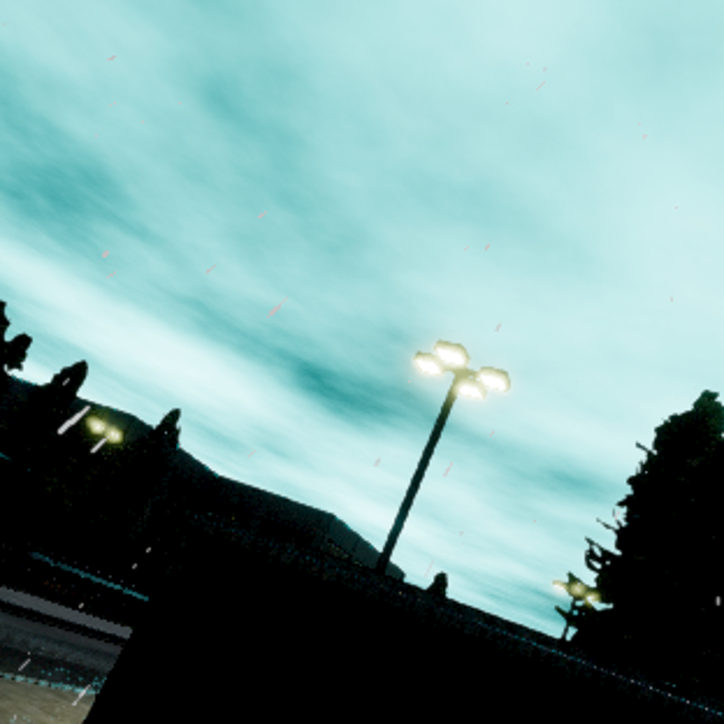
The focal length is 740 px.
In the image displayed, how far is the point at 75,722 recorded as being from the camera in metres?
15.5

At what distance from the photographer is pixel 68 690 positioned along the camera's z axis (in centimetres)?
1859

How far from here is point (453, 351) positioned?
17.2 metres

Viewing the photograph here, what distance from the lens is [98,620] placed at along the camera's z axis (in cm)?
4115

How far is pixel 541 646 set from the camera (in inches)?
220

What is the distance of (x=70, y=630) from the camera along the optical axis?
33721mm

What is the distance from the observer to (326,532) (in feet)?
266
